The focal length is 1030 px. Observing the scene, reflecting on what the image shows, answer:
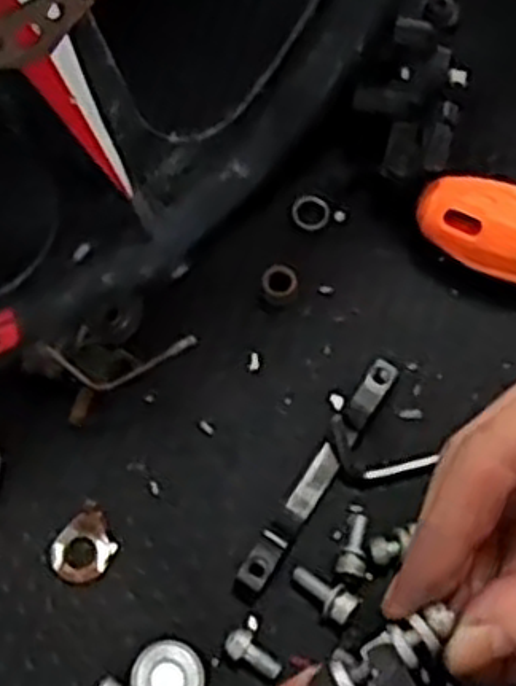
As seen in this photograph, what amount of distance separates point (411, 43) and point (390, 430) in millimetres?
140

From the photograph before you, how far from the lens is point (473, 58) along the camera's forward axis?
416 millimetres

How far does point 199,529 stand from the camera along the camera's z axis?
34.1 centimetres

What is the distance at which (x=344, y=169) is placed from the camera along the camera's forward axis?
396 millimetres

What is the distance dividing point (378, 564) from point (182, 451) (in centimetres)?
7.3

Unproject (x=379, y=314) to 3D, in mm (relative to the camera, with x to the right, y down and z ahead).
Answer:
(44, -11, 375)

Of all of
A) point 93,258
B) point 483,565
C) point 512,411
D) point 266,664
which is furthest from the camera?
point 93,258

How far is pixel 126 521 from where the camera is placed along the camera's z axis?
0.343 meters

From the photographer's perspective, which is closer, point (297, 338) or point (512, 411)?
point (512, 411)

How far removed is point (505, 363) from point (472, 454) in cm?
11.6

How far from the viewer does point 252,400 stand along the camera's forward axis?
1.184 feet

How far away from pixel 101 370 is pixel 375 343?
0.319ft

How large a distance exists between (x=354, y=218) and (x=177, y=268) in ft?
0.231

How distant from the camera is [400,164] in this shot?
370 mm

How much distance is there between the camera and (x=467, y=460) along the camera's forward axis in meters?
0.256

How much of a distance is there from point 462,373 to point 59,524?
5.74 inches

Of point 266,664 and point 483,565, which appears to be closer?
point 483,565

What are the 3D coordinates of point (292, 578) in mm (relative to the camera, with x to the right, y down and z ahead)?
(11, 73, 336)

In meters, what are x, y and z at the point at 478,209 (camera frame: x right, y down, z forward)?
(0.077, -0.047, 0.356)

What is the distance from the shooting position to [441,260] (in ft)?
1.241

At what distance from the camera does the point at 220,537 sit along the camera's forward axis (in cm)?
34.0

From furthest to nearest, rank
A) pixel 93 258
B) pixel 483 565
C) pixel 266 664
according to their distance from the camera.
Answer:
pixel 93 258 > pixel 266 664 > pixel 483 565
